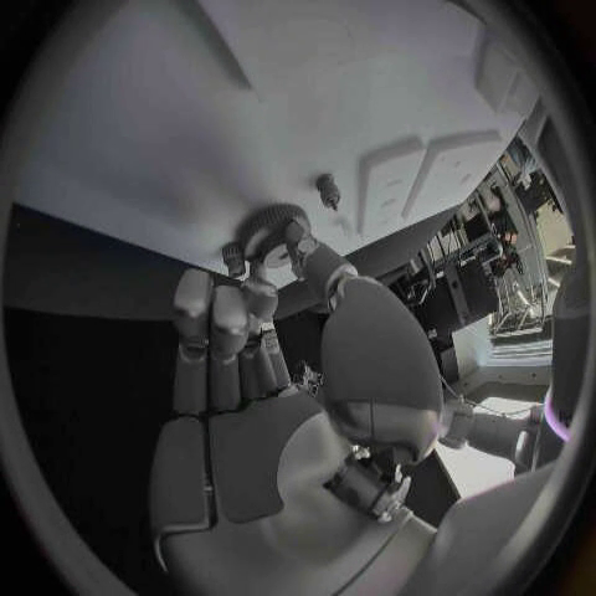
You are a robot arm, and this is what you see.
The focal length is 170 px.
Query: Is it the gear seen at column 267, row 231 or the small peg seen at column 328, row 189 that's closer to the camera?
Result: The small peg.
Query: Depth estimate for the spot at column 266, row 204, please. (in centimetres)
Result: 11.1 centimetres.
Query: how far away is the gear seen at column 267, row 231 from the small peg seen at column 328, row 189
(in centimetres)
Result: 4.9 centimetres.
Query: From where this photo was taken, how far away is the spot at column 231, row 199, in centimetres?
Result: 9.6 centimetres.
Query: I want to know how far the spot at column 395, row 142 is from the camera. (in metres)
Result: 0.083 metres.
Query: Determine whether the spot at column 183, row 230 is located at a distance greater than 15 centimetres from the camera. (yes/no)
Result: No.
